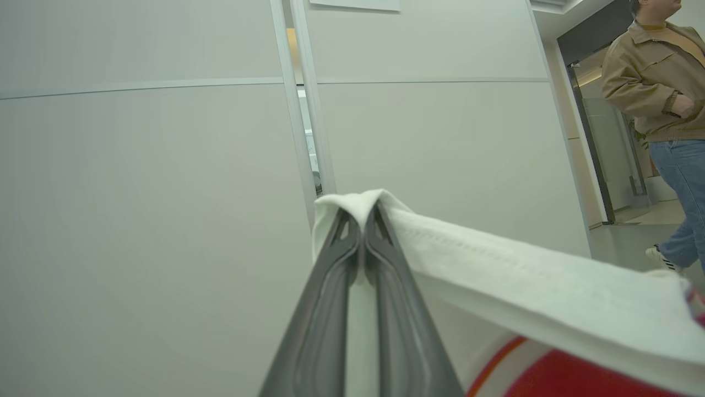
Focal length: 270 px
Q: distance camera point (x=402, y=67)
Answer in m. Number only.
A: 0.805
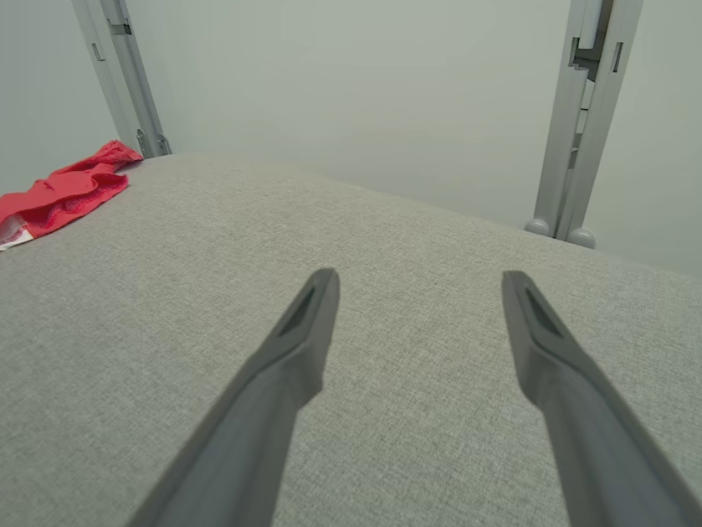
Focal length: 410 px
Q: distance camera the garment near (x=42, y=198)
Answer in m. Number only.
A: 0.429
